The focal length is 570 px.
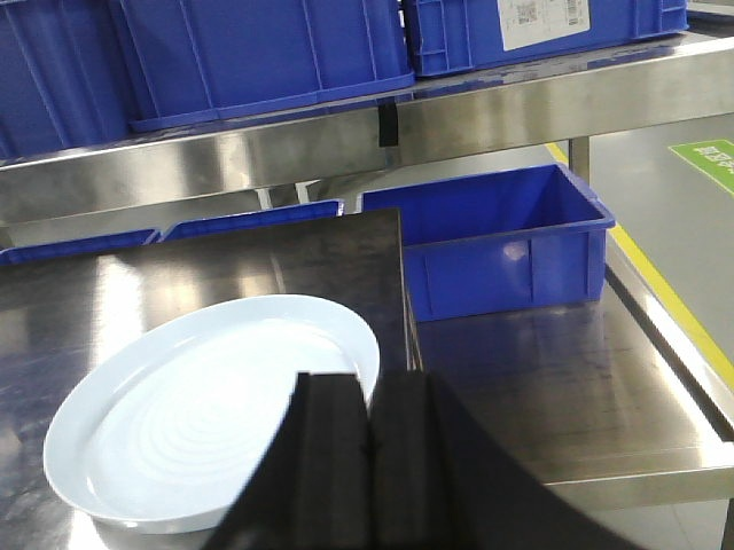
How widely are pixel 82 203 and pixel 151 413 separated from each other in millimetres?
298

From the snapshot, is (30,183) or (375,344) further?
(30,183)

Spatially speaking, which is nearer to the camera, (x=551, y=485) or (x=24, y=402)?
(x=24, y=402)

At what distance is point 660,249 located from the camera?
1907mm

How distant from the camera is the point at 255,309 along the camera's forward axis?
1.328 feet

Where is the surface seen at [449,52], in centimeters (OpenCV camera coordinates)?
(10.2, -24.7, 70.1)

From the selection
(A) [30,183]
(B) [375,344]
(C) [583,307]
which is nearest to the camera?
(B) [375,344]

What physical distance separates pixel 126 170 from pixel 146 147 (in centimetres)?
3.2

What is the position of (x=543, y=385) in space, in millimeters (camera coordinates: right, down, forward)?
(287, 214, 926)

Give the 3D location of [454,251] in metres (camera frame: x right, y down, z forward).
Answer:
(0.168, -0.004, 1.071)

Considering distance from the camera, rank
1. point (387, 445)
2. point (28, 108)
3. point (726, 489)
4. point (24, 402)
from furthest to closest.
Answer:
point (726, 489) → point (28, 108) → point (24, 402) → point (387, 445)

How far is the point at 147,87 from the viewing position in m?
0.74

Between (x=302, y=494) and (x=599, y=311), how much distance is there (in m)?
1.10

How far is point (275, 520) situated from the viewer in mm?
76

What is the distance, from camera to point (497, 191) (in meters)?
1.39

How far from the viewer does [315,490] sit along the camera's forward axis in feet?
0.26

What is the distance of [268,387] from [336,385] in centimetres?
25.3

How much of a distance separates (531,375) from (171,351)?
0.71 metres

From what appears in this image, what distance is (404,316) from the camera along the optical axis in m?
0.39

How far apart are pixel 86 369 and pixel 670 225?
2109 mm

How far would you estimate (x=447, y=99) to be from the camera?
515 mm

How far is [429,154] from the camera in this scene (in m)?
0.54

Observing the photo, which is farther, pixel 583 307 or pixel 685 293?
pixel 685 293
